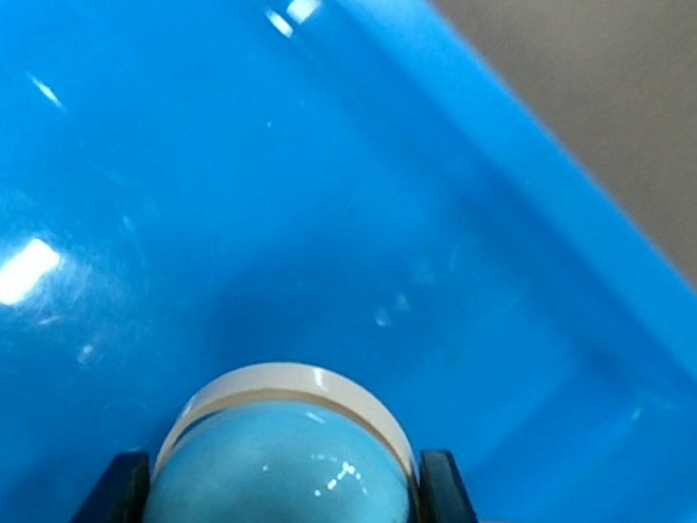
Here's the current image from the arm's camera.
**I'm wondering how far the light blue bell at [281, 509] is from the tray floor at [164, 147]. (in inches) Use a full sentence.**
A string stretched from the tray floor at [164, 147] to the light blue bell at [281, 509] would measure 4.0 inches.

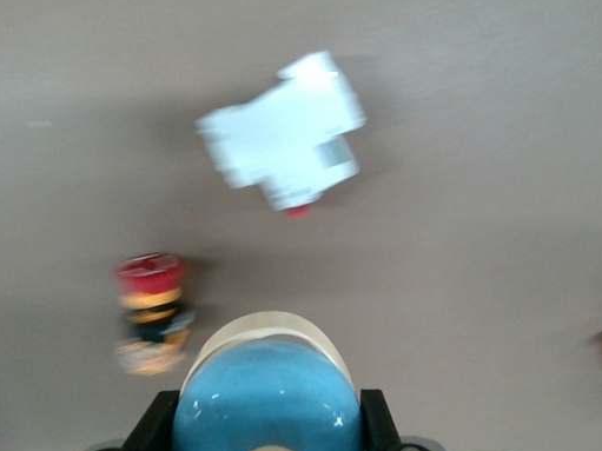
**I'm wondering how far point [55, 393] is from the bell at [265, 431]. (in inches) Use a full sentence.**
A string stretched from the bell at [265, 431] to point [55, 393] would measure 12.4 inches.

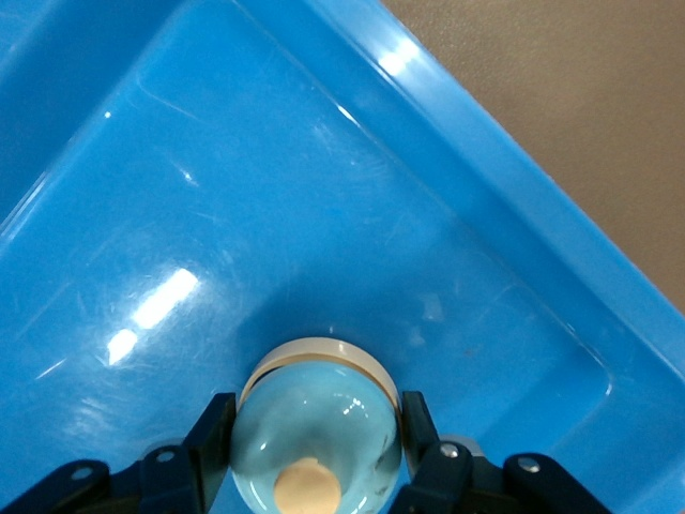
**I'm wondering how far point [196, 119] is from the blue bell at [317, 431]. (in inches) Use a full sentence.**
A string stretched from the blue bell at [317, 431] to point [196, 119] would measure 4.5 inches.

